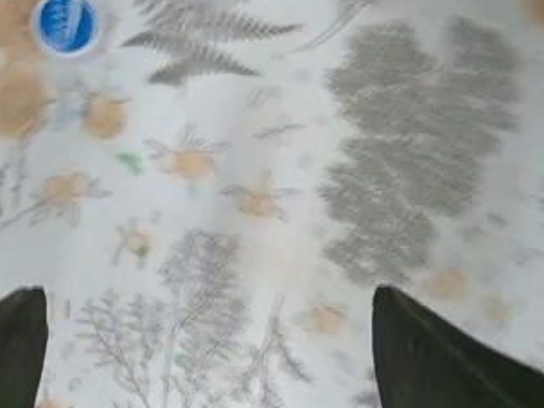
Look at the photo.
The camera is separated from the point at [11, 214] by 30.2 centimetres.
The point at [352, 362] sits 32.8 centimetres from the camera.
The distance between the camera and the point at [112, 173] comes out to 30.8 centimetres.
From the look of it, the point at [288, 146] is 32.0 centimetres from the camera.
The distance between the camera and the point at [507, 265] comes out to 33.7 centimetres.
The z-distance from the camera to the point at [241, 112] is 31.6 centimetres.
